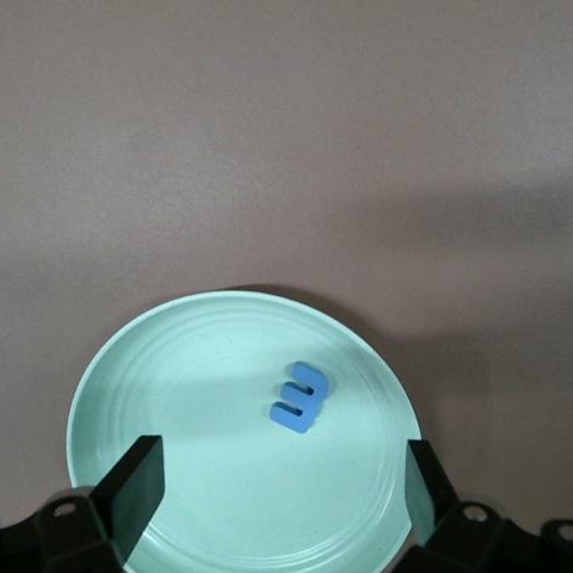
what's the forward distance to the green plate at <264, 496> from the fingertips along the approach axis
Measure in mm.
112 mm

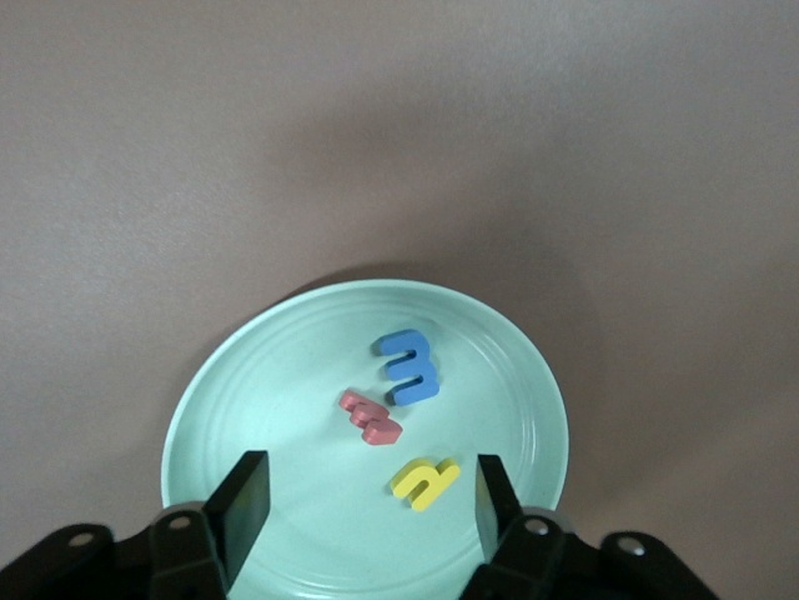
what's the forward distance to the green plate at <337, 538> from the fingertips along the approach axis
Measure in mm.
97 mm

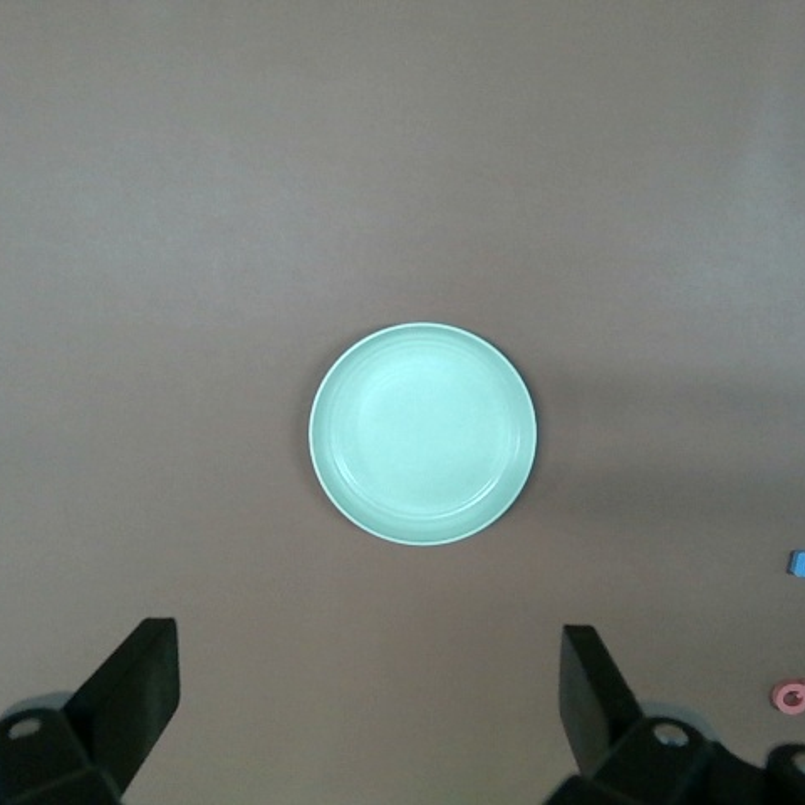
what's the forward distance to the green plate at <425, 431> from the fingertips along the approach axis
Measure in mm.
431 mm

